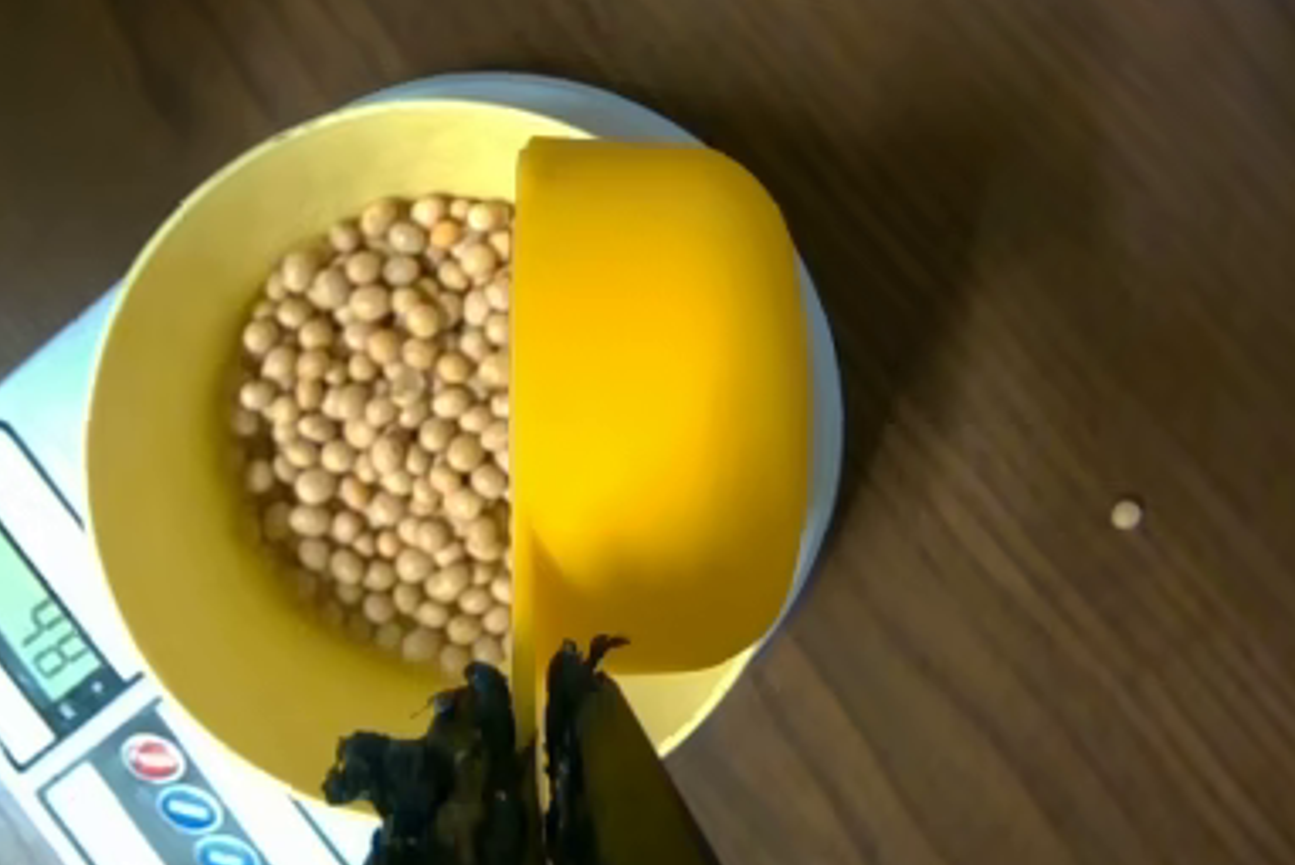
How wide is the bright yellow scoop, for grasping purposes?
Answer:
about 3.1 cm
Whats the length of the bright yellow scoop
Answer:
about 5.6 cm
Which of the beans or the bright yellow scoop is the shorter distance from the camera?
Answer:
the bright yellow scoop
